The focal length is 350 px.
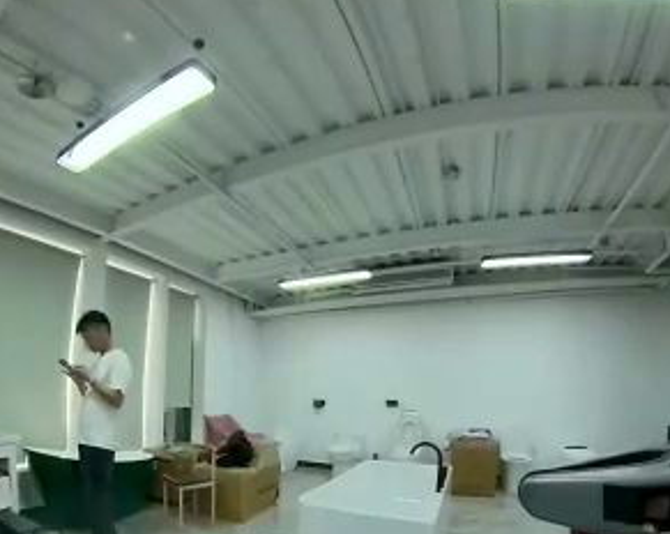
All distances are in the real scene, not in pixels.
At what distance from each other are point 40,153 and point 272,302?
4310 millimetres

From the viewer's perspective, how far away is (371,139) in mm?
2461

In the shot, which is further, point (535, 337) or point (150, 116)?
point (535, 337)

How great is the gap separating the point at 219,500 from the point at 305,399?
2907mm

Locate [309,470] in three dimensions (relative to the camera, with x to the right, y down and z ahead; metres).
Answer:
(-0.281, 3.062, 4.719)

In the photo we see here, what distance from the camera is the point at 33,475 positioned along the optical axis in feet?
5.604

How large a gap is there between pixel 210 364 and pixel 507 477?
4318mm

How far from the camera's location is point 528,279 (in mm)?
4868

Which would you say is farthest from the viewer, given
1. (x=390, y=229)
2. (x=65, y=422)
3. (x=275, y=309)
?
(x=275, y=309)

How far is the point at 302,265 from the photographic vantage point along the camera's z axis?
4.410 metres

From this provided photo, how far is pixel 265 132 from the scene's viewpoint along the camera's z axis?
2.544 m

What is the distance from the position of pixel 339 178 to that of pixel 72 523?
365.7 centimetres

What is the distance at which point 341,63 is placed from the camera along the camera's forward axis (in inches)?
81.04

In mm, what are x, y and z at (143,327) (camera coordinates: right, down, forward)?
(-2266, 647, 3741)

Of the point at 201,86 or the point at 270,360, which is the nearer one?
the point at 201,86

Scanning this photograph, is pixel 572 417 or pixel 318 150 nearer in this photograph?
pixel 318 150

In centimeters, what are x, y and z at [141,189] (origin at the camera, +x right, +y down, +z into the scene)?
(-170.0, -78.6, 295.5)

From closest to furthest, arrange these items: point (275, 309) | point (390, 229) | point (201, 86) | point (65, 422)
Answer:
point (201, 86)
point (65, 422)
point (390, 229)
point (275, 309)

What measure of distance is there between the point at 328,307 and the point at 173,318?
2390 mm

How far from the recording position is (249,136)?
8.442 ft

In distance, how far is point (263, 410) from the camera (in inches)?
216.54

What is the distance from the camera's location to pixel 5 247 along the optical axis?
7.641 feet

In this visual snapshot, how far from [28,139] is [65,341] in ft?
6.188
